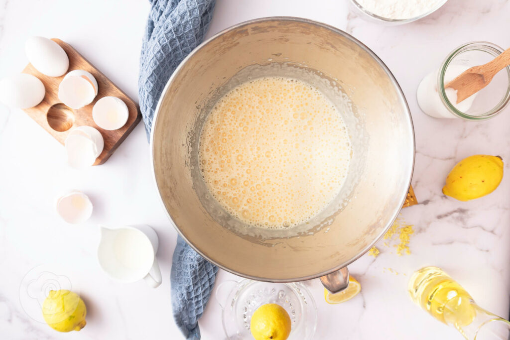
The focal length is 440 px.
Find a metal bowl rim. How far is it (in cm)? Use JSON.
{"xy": [316, 24], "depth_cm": 36.2}
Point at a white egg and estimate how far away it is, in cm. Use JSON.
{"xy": [46, 56], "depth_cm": 46.1}
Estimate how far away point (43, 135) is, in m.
0.52
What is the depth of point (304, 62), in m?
0.43
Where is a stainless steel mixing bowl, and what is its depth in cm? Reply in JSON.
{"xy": [359, 113], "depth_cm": 42.4}
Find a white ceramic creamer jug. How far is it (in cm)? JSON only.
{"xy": [130, 254], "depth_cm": 49.3}
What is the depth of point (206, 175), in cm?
44.7
